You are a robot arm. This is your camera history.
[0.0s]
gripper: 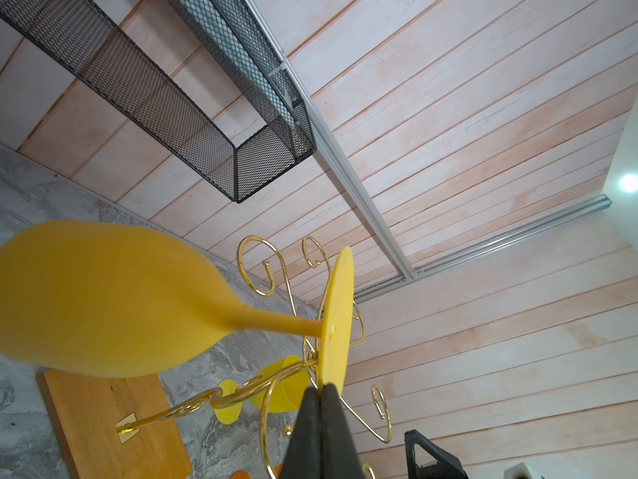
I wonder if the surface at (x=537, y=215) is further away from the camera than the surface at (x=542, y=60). yes
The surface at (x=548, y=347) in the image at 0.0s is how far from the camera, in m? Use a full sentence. The surface at (x=548, y=347) in the image at 0.0s has a depth from the camera of 0.704m.
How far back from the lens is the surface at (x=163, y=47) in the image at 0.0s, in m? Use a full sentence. Along the camera's viewing axis, the surface at (x=163, y=47) in the image at 0.0s is 0.336m out.
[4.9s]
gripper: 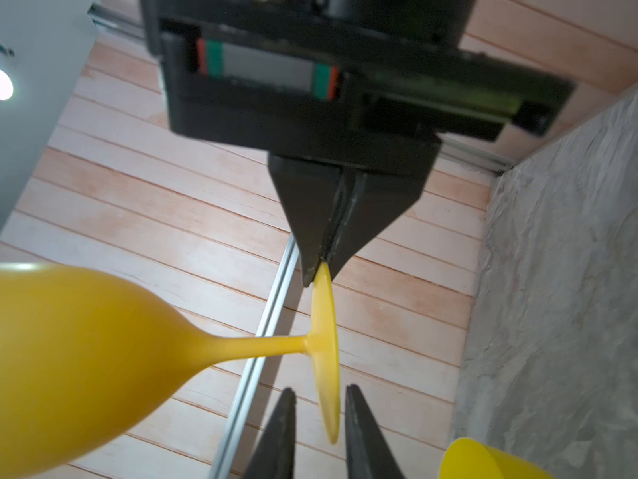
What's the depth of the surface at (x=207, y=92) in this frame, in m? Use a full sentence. The surface at (x=207, y=92) appears at a camera distance of 0.059m.
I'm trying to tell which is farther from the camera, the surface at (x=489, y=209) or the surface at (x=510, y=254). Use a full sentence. Comparing the surface at (x=510, y=254) and the surface at (x=489, y=209), the more distant object is the surface at (x=489, y=209).
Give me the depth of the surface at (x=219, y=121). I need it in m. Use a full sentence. From the viewpoint of this photo, the surface at (x=219, y=121) is 0.063m away.
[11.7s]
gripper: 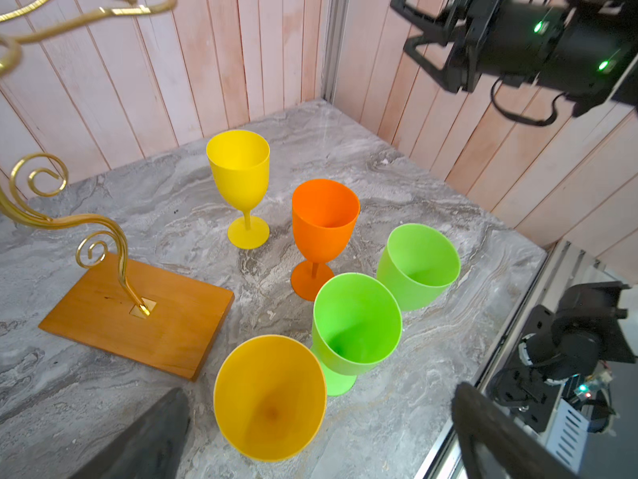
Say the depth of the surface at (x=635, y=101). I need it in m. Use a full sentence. Along the camera's viewing axis, the surface at (x=635, y=101) is 0.221m out.
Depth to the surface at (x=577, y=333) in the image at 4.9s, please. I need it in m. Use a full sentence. From the lens, the surface at (x=577, y=333) in the image at 4.9s is about 0.319m away.
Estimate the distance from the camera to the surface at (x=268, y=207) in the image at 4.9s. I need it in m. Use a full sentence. Along the camera's viewing axis, the surface at (x=268, y=207) in the image at 4.9s is 0.565m out.
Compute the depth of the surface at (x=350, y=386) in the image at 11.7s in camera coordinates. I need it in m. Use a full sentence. Along the camera's viewing axis, the surface at (x=350, y=386) in the image at 11.7s is 0.357m out.
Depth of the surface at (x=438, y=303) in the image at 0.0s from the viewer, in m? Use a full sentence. The camera is separated from the surface at (x=438, y=303) in the image at 0.0s by 0.870m.
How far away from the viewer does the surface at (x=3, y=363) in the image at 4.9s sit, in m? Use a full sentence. The distance between the lens and the surface at (x=3, y=363) in the image at 4.9s is 0.065m.
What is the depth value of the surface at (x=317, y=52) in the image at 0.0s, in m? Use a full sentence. The surface at (x=317, y=52) in the image at 0.0s sits 0.385m from the camera.
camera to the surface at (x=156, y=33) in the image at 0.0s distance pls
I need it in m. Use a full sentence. The estimated depth of the surface at (x=156, y=33) in the image at 0.0s from the camera is 0.325m.
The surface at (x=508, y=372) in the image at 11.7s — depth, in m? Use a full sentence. The estimated depth of the surface at (x=508, y=372) in the image at 11.7s from the camera is 0.387m.
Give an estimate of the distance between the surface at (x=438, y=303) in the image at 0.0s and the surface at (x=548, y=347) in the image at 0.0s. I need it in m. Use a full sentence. The vector from the surface at (x=438, y=303) in the image at 0.0s to the surface at (x=548, y=347) in the image at 0.0s has a length of 0.286m.
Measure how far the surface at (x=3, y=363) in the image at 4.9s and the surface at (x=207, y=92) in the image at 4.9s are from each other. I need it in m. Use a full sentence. From the surface at (x=3, y=363) in the image at 4.9s to the surface at (x=207, y=92) in the image at 4.9s it is 0.079m.
